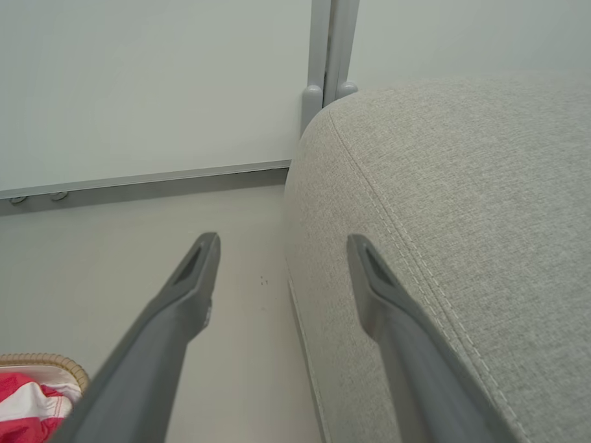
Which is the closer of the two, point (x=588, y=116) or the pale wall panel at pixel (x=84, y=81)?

point (x=588, y=116)

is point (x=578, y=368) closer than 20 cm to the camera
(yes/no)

yes

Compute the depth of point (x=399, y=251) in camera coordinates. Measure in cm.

20.5 cm

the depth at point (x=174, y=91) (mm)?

541 mm

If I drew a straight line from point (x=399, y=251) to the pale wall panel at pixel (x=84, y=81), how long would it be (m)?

0.563 m

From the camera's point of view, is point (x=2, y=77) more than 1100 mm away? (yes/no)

no

